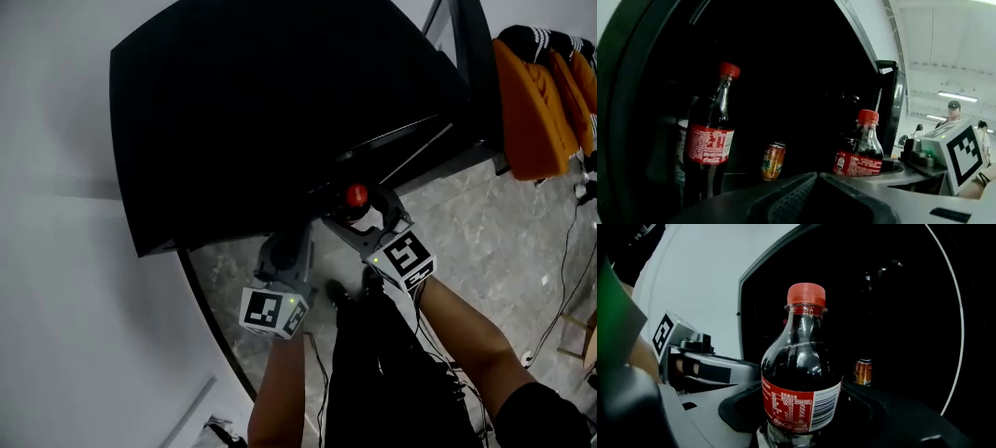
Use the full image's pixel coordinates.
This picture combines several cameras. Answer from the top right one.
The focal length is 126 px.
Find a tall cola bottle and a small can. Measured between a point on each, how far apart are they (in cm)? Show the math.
Tall cola bottle: at (707, 138), depth ≈ 11.4 cm
Small can: at (772, 161), depth ≈ 32.8 cm
Offset in the image plane ≈ 10.5 cm
Depth offset = 32.8 - 11.4 = 21.4 cm
Distance = √(offset in the image plane² + depth offset²) = √(10.5² + 21.4²) = 23.8 cm
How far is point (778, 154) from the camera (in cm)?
33.7
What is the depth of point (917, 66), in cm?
242.6
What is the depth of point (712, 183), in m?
0.125
